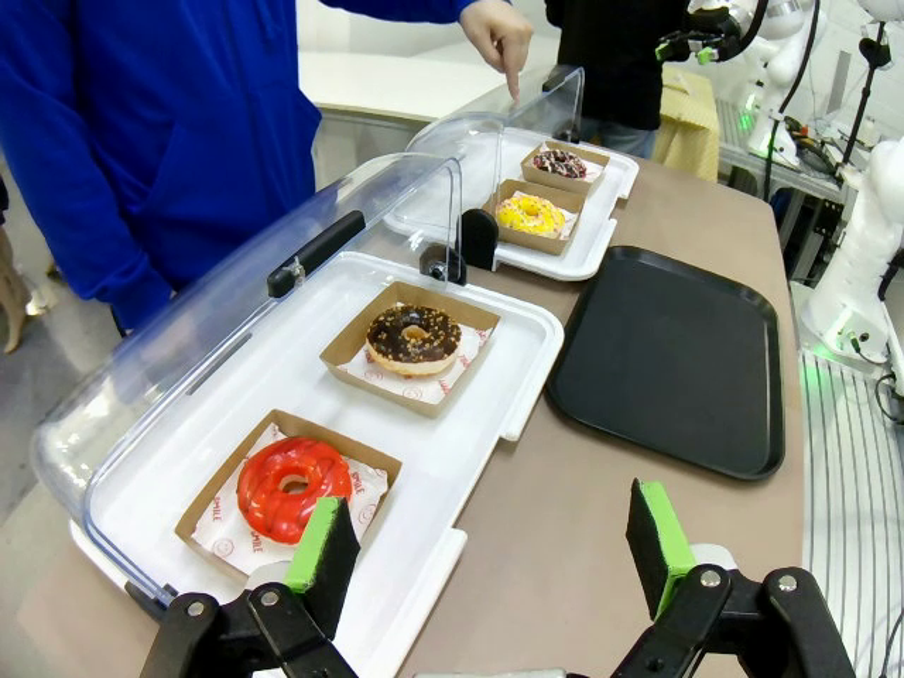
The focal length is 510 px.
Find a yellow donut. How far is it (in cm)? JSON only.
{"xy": [534, 215], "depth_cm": 68.4}
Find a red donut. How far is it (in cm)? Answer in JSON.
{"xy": [274, 512], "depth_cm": 35.3}
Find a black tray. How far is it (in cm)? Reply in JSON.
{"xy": [667, 366], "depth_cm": 53.0}
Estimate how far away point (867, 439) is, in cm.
60.8
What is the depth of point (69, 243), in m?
0.452
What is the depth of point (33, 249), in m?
1.962
